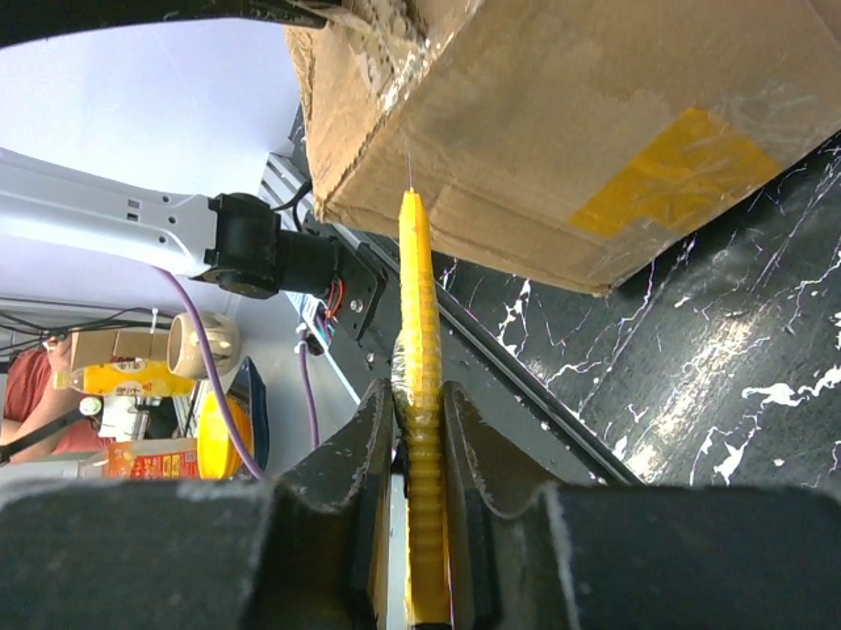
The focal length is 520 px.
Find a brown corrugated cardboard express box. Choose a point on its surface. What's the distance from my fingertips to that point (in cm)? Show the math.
Where the fingertips would meet: pixel (419, 387), depth ≈ 14.9 cm
Brown corrugated cardboard express box: pixel (576, 131), depth ≈ 17.4 cm
Ahead = object depth - fingertip depth = 17.4 - 14.9 = 2.5 cm
Right of the fingertips ≈ 5.3 cm
Down from the fingertips ≈ -8.4 cm
Straight-line distance = √(ahead² + right² + down²) = √(2.5² + 5.3² + (-8.4)²) = 10.2 cm
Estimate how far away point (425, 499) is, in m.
0.112
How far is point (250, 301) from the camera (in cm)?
77.0
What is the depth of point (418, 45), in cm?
14.4
